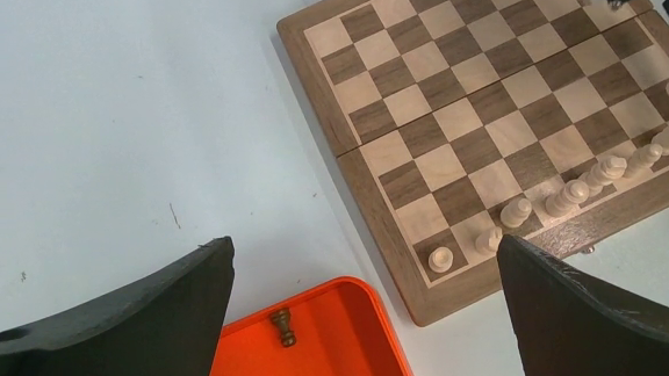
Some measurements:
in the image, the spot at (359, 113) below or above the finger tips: above
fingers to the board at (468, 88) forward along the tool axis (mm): 210
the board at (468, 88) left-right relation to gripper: right
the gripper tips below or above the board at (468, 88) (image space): below
